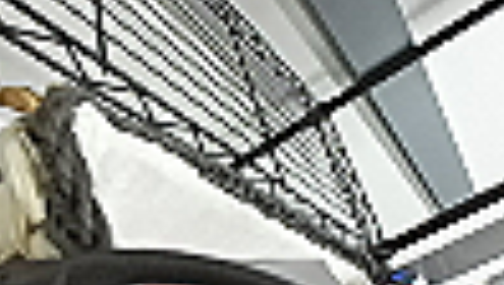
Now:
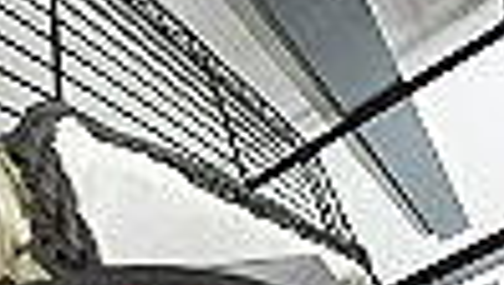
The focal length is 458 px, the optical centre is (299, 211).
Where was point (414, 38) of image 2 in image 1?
[426, 2]
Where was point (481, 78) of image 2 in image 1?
[490, 43]
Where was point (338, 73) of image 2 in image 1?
[352, 35]
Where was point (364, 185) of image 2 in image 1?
[375, 156]
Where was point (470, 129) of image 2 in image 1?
[481, 101]
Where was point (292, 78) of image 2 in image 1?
[307, 39]
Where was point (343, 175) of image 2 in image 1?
[355, 144]
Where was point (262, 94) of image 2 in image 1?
[278, 55]
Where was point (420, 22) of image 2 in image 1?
out of view
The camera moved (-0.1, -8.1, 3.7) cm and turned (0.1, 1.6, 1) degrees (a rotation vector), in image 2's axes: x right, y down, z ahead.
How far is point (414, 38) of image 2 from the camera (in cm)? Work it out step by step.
In image 1: (426, 2)
Lens distortion: small
Corrected for the turn = (426, 2) rotated by (-0.1, -1.6, -1) degrees = (409, 2)
Disparity in y = 2 - 38 = -36 px
Pixels from centre = 2 - 211 = -209 px
Depth = (focal length * move down - pixels from centre * move ahead) / disparity = (458 * (-8.1) - (-209) * 3.7) / (-36) = (-3709.8 - (-773.3)) / (-36) = -2936.5 / (-36) = 81.6 cm
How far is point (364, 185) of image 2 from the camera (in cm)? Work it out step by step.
In image 1: (375, 156)
Lens distortion: small
Corrected for the turn = (375, 156) rotated by (-0.1, -1.6, -1) degrees = (361, 156)
Disparity in y = 156 - 185 = -29 px
Pixels from centre = 156 - 211 = -55 px
Depth = (focal length * move down - pixels from centre * move ahead) / disparity = (458 * (-8.1) - (-55) * 3.7) / (-29) = (-3709.8 - (-203.5)) / (-29) = -3506.3 / (-29) = 120.9 cm
